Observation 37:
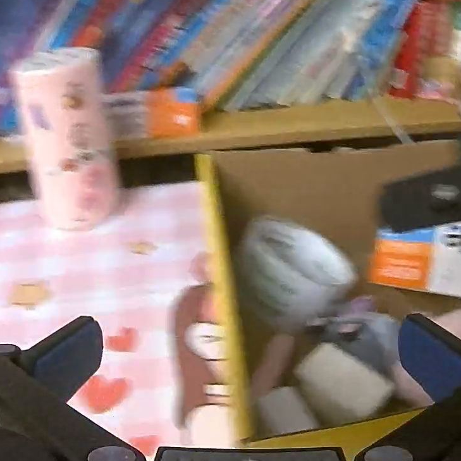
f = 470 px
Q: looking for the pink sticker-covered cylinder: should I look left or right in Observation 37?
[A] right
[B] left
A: B
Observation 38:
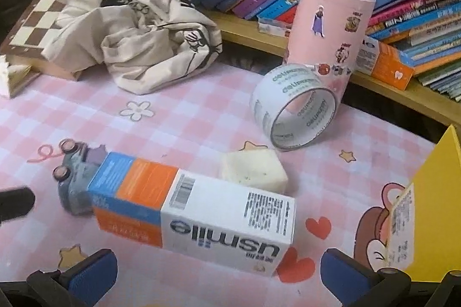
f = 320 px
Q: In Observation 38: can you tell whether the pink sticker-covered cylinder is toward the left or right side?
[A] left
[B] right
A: B
